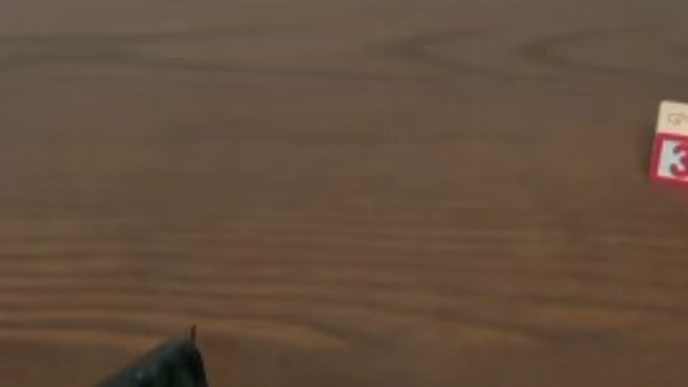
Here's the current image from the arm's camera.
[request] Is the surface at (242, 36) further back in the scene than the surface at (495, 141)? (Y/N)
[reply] Y.
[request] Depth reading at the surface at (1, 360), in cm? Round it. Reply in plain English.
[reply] It's 34 centimeters away.
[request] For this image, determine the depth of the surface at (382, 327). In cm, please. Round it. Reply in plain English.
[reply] It's 34 centimeters away.
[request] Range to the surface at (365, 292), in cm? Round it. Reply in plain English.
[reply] I'd estimate 35 centimeters.
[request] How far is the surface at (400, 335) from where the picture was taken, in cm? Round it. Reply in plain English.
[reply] I'd estimate 33 centimeters.
